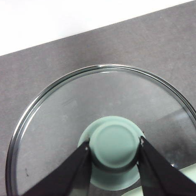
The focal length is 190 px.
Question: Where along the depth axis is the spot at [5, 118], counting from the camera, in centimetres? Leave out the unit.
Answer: 40.7

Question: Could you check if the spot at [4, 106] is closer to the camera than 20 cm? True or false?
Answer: false

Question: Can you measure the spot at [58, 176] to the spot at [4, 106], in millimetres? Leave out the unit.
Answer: 383

